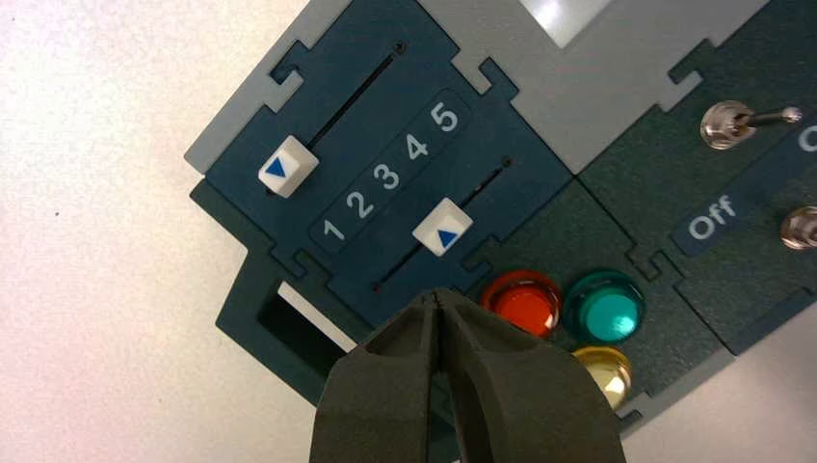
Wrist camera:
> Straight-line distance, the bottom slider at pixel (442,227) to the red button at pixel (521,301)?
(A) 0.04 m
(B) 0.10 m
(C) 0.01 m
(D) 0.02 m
A
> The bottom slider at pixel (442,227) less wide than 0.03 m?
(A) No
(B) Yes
B
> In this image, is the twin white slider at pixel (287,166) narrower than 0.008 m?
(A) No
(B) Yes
A
